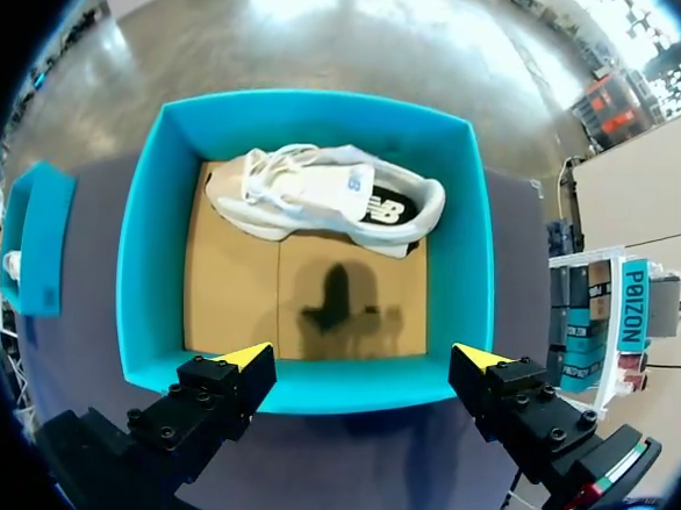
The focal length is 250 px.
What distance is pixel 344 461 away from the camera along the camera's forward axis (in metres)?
0.286

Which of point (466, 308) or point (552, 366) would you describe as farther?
point (552, 366)

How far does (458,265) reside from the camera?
262 millimetres

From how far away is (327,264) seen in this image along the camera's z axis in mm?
324

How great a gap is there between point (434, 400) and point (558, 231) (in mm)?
1461

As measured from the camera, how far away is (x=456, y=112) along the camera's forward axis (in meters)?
1.364

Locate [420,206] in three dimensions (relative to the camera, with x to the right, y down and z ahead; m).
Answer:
(0.096, -0.060, 0.283)

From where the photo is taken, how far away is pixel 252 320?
0.302 metres

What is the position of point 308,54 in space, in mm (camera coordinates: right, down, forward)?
(-270, -1429, 1297)

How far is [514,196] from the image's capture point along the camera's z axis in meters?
0.392

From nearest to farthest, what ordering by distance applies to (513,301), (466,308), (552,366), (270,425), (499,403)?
(499,403)
(466,308)
(270,425)
(513,301)
(552,366)

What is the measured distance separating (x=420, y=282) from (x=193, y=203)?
1.163 ft

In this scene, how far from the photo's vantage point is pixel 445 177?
0.289m

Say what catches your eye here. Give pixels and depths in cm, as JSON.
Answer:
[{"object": "shoe", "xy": [325, 200], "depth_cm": 23.6}]

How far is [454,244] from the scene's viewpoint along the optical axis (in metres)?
0.271

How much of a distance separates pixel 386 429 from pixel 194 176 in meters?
0.481

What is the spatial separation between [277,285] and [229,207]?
0.117 meters
